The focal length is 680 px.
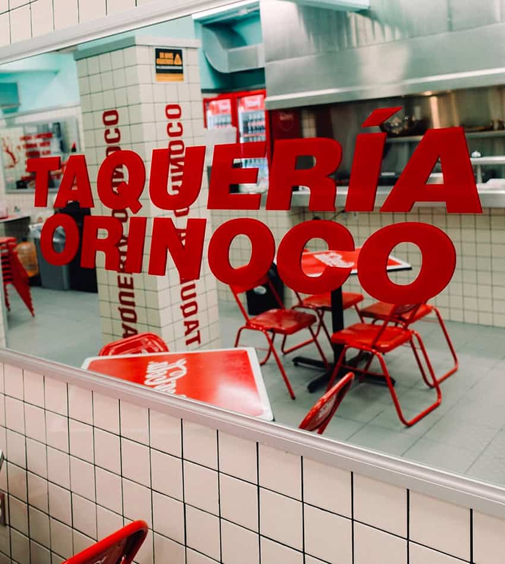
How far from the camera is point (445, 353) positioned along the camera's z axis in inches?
90.5

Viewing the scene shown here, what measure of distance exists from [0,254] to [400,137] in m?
2.37

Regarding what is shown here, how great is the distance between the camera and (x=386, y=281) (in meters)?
1.75

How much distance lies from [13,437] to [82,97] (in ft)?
4.87

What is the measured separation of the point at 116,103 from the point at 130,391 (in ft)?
4.02

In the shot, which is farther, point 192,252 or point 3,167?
point 3,167

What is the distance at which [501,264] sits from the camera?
169 centimetres

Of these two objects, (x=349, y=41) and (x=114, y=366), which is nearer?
(x=349, y=41)

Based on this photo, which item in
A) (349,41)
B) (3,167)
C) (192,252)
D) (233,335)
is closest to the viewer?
(349,41)

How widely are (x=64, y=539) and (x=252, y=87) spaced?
1839mm

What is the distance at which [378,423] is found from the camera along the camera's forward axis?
239 centimetres

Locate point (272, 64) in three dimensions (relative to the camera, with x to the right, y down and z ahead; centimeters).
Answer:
(6, -67, 208)

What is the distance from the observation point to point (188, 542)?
7.02ft

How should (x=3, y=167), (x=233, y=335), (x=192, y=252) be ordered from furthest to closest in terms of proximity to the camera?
(x=3, y=167) → (x=233, y=335) → (x=192, y=252)

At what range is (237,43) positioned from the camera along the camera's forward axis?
302cm

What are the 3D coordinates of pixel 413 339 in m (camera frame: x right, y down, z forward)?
(0.55, 0.20, 2.32)

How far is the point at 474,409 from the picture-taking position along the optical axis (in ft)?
6.63

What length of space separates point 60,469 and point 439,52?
6.47 feet

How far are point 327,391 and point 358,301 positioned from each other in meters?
0.34

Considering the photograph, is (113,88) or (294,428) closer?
(294,428)

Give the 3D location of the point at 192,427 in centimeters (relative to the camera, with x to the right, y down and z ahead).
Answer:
(-19, 45, 212)

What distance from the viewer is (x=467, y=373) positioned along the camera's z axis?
1995mm

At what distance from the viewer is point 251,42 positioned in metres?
2.19
